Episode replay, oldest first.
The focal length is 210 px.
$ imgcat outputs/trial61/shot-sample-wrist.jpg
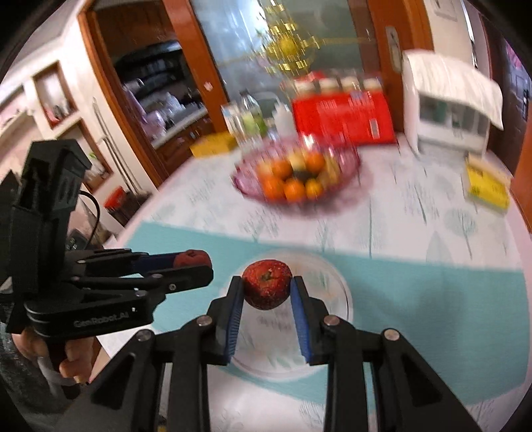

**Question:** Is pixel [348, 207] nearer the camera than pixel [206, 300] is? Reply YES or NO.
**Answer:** NO.

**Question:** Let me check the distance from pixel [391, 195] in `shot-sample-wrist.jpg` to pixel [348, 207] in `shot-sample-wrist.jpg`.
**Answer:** The distance from pixel [391, 195] in `shot-sample-wrist.jpg` to pixel [348, 207] in `shot-sample-wrist.jpg` is 10.6 cm.

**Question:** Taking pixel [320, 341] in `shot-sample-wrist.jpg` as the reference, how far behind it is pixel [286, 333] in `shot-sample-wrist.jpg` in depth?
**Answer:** The depth of pixel [286, 333] in `shot-sample-wrist.jpg` exceeds that of pixel [320, 341] in `shot-sample-wrist.jpg` by 18.2 cm.

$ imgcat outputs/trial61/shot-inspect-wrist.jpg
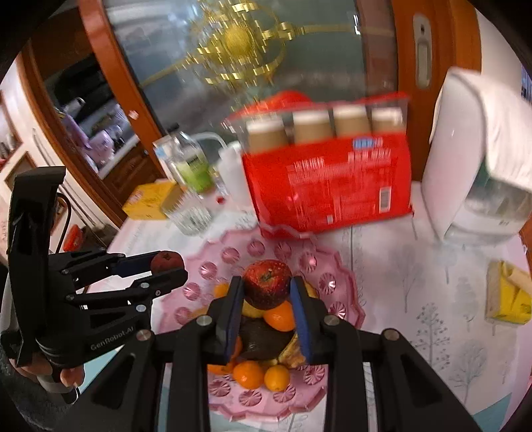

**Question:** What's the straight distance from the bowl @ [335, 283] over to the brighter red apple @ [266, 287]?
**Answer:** The vector from the bowl @ [335, 283] to the brighter red apple @ [266, 287] has a length of 16.2 cm.

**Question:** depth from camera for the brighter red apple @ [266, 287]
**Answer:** Relative to the camera, the brighter red apple @ [266, 287] sits at a depth of 11.8 cm.

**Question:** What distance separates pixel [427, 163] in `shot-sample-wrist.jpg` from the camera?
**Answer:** From the look of it, pixel [427, 163] in `shot-sample-wrist.jpg` is 39.6 cm from the camera.

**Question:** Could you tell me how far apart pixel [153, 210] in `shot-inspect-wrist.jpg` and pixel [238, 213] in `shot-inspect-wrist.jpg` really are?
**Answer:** The estimated distance from pixel [238, 213] in `shot-inspect-wrist.jpg` to pixel [153, 210] in `shot-inspect-wrist.jpg` is 23.6 cm.

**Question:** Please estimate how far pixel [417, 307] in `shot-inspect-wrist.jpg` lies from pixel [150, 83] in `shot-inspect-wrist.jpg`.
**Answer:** The real-world distance between pixel [417, 307] in `shot-inspect-wrist.jpg` and pixel [150, 83] in `shot-inspect-wrist.jpg` is approximately 74.8 cm.

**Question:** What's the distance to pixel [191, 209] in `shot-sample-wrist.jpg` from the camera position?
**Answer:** The picture puts pixel [191, 209] in `shot-sample-wrist.jpg` at a depth of 51.0 cm.

